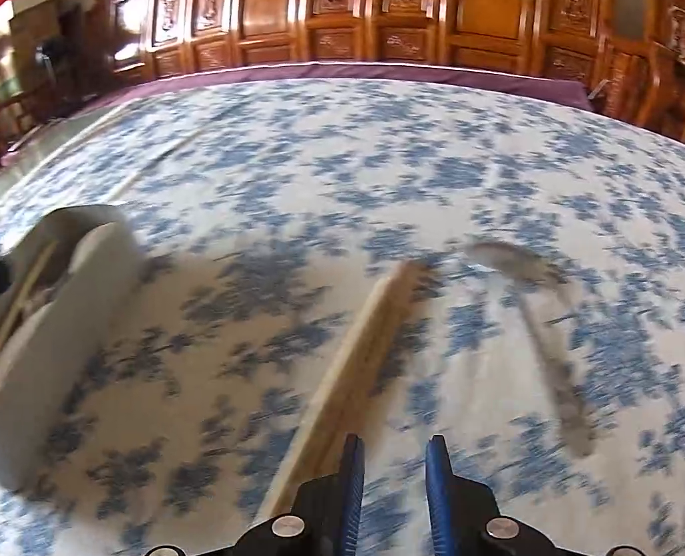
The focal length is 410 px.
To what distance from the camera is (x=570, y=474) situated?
0.150m

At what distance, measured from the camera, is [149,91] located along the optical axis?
1251 millimetres

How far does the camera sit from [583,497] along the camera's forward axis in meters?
0.141

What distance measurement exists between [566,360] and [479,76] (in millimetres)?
967

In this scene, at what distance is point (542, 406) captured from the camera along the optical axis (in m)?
0.179

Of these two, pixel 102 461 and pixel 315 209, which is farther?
pixel 315 209

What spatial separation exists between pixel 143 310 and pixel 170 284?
0.028m

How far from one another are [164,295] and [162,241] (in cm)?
6.9

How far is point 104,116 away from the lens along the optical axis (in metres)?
0.693

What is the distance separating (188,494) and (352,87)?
0.552 m

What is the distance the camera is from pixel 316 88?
22.36 inches

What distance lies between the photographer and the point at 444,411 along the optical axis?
184 millimetres

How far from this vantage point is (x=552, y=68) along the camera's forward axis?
37.07 inches

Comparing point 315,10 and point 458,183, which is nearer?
point 458,183

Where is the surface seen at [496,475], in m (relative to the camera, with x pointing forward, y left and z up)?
(0.157, -0.068, -0.086)

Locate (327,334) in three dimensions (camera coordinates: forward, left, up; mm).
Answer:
(227, 8, -31)

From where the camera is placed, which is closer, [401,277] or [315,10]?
[401,277]

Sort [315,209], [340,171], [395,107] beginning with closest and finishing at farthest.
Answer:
[315,209] < [340,171] < [395,107]

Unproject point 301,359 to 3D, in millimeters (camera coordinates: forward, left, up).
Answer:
(216, 22, -43)

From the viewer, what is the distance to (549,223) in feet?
0.941

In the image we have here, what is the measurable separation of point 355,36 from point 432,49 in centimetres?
23.7

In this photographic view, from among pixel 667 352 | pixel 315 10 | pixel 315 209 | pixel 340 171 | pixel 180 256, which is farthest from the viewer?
pixel 315 10

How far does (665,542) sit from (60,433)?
0.335 metres
